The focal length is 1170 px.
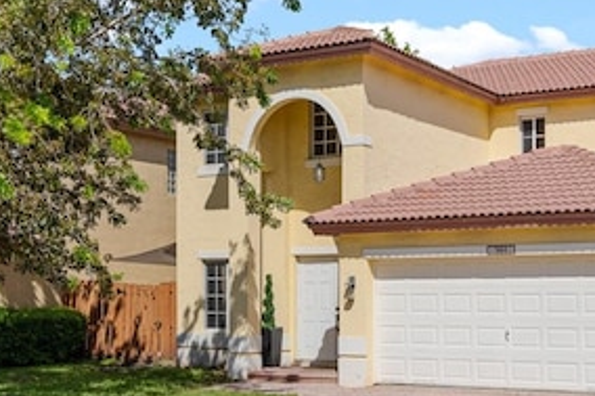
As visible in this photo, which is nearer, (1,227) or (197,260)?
(1,227)

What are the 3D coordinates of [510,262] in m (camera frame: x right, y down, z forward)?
(3.63, 1.11, 19.84)

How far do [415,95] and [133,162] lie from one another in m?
9.90

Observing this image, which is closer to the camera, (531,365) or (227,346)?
(531,365)

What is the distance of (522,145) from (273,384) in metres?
8.86

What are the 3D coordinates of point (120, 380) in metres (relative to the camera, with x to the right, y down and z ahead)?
(-3.35, 3.45, 22.79)

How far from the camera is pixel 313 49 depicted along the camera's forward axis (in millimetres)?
22605

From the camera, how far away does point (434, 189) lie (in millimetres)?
21574

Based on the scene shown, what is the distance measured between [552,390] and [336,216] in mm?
4918

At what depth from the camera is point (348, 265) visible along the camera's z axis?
21498 millimetres

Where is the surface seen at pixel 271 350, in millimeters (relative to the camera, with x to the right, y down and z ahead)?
(-525, 3133, 24407)

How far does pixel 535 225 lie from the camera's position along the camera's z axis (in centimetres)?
1933

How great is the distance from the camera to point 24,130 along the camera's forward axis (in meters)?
13.6

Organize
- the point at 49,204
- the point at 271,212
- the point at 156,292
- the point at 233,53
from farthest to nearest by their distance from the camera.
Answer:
the point at 156,292, the point at 271,212, the point at 233,53, the point at 49,204

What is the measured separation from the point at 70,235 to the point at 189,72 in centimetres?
349

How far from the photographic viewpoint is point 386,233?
69.0ft

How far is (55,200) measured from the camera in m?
17.0

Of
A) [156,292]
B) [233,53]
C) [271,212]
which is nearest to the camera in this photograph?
[233,53]

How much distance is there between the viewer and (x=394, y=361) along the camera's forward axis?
2107 centimetres

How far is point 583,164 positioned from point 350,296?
485 centimetres

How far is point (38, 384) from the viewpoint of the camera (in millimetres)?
22296

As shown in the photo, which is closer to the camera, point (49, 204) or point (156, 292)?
point (49, 204)

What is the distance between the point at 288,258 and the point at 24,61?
1068 centimetres
